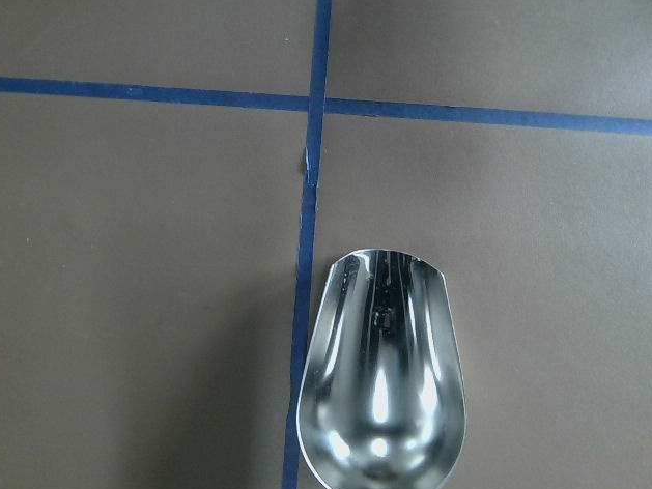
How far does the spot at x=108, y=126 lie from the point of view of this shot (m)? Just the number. 0.31
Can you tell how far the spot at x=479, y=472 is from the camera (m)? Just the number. 0.31
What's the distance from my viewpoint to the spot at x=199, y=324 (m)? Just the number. 0.31
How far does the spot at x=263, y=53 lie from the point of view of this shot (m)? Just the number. 0.31
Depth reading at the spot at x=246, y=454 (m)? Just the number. 0.31
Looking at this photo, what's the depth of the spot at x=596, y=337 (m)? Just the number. 0.31
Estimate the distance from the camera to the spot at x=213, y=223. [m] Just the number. 0.31
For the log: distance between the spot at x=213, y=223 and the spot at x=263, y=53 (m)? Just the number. 0.12
